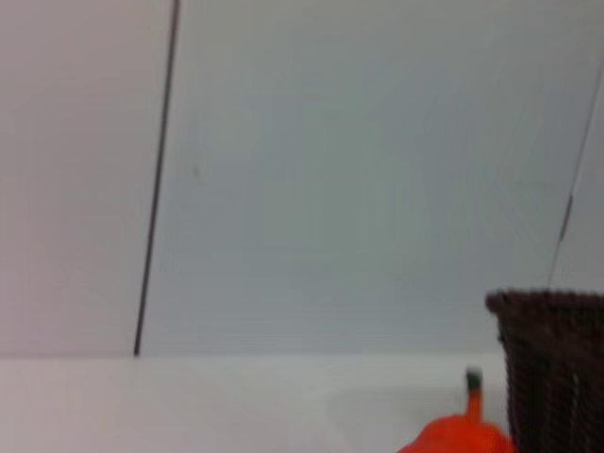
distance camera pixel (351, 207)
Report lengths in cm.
~60.3 cm
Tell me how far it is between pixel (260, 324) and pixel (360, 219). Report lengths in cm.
~15.5 cm
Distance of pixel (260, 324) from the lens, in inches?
~24.4 in
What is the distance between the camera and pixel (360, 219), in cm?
~61.0 cm
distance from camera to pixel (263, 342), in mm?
~629 mm
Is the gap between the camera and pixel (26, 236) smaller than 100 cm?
Yes
